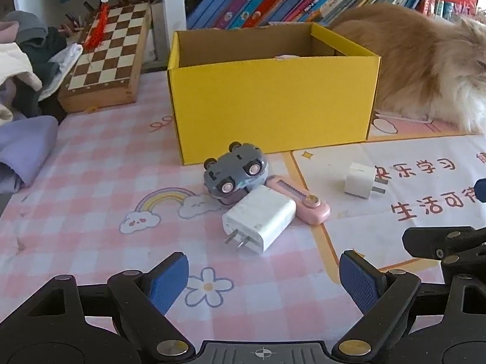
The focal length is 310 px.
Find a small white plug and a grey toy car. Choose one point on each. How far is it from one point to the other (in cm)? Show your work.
Small white plug: pixel (362, 180), depth ~ 29.8 cm
Grey toy car: pixel (236, 171), depth ~ 27.6 cm
Difference across the image ~ 12.2 cm
Depth difference = 29.8 - 27.6 = 2.2 cm
Total distance = sqrt(difference across the image**2 + depth difference**2) = sqrt(12.2**2 + 2.2**2) = 12.4 cm
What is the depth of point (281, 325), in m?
0.20
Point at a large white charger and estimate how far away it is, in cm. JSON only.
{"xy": [260, 218], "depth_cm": 25.3}
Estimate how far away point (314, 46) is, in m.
0.49
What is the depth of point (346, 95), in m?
0.34
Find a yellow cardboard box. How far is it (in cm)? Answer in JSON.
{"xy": [272, 103], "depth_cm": 32.6}
